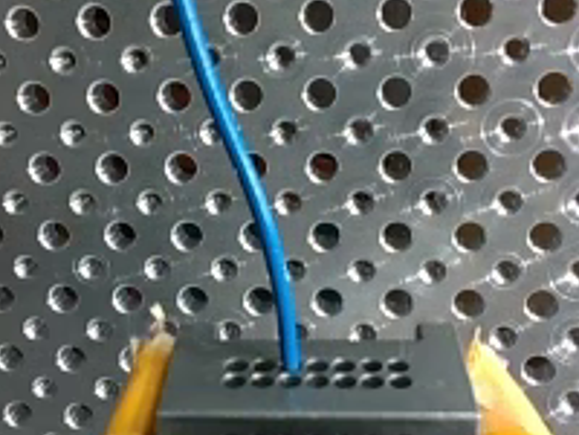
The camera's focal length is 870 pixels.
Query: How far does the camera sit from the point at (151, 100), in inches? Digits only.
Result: 9.4
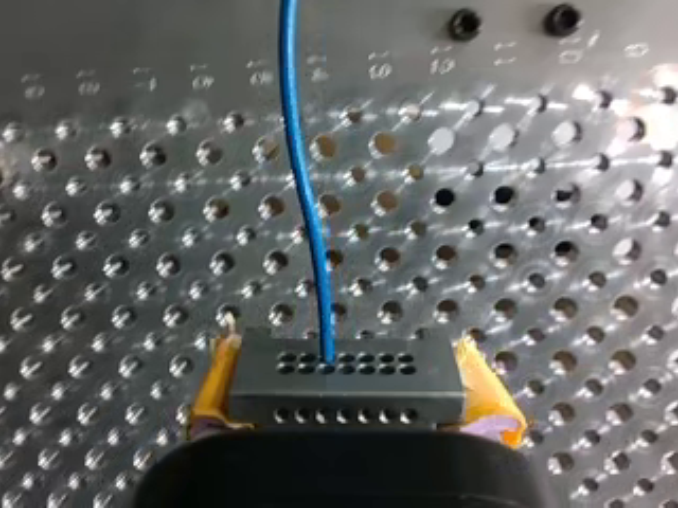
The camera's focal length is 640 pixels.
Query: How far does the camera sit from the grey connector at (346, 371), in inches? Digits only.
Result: 4.8
